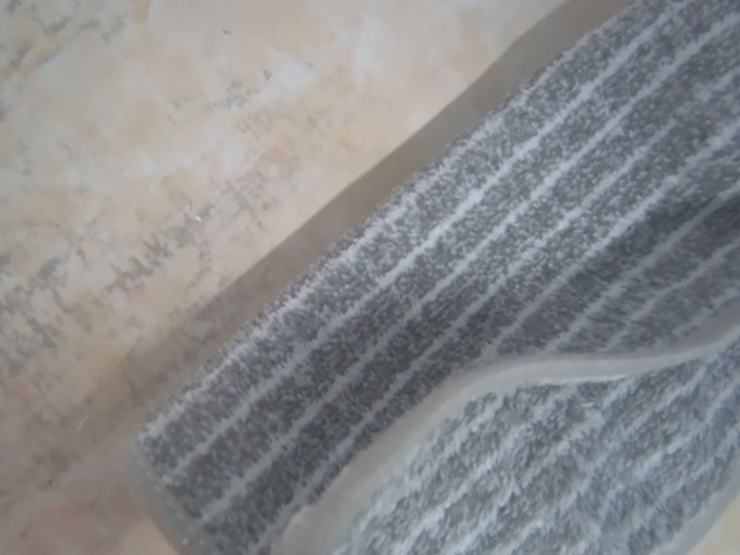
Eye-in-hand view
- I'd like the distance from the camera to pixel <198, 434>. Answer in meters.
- 0.128 meters
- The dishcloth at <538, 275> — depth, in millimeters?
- 162 millimeters
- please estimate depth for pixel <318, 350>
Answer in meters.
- 0.141 meters
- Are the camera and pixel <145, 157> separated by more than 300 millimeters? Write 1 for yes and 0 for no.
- 0
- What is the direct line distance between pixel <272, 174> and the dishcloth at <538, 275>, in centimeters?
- 8.7 centimeters
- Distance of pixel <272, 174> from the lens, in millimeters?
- 152 millimeters
